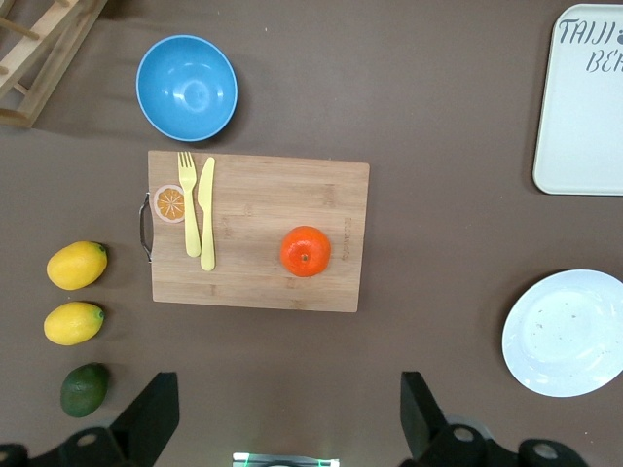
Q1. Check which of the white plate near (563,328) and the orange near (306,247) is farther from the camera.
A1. the white plate

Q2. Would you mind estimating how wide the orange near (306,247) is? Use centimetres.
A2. 7.1 centimetres

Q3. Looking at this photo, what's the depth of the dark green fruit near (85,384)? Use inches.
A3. 23.0 inches

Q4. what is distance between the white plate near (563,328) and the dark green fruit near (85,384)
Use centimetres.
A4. 77.8 centimetres

